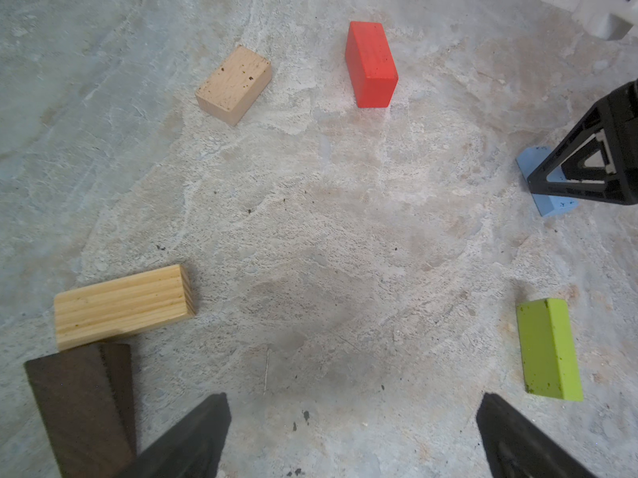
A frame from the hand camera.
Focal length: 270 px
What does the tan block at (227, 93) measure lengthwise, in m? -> 0.061
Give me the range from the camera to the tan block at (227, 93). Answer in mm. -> 201
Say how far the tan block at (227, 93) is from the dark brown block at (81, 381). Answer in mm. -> 188
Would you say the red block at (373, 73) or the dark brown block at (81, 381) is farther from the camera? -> red block
